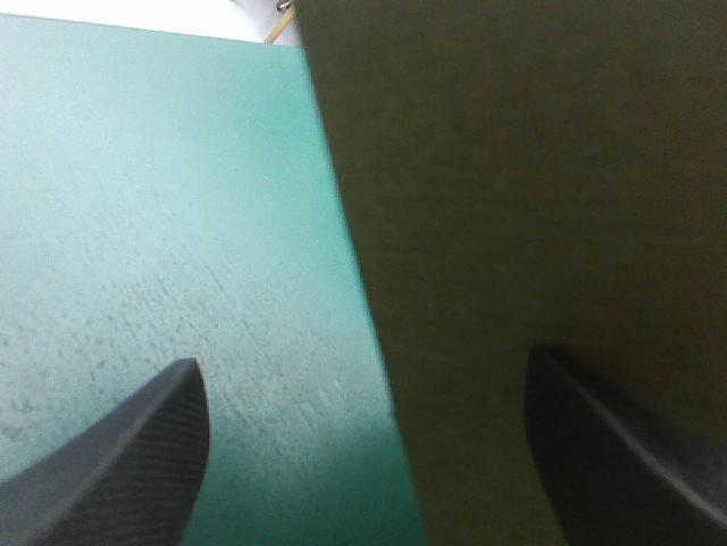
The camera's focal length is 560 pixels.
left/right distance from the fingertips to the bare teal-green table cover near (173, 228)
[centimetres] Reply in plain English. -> Centering the tool tip on the bare teal-green table cover near (173, 228) calls for a sideways translation of 15.8 centimetres to the left.
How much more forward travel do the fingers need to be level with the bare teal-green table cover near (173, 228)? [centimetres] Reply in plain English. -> For the fingertips to be even with the bare teal-green table cover near (173, 228), the arm must advance 35.7 centimetres.
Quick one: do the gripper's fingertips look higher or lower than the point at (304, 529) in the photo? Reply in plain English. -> The gripper's fingertips are higher in the photo.
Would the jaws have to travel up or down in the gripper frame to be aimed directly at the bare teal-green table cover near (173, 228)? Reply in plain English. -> In the tool frame, the vertical direction toward the bare teal-green table cover near (173, 228) is down.
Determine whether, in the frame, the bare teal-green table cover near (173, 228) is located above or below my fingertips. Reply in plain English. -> The bare teal-green table cover near (173, 228) appears above the fingertips in the frame.
